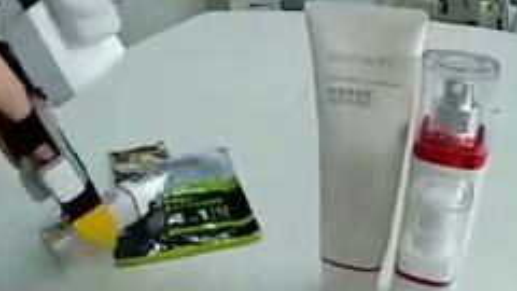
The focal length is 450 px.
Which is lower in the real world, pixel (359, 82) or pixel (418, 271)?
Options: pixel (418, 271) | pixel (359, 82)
pixel (418, 271)

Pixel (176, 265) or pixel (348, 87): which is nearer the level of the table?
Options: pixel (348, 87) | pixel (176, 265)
pixel (176, 265)

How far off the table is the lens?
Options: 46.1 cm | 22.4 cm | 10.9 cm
22.4 cm

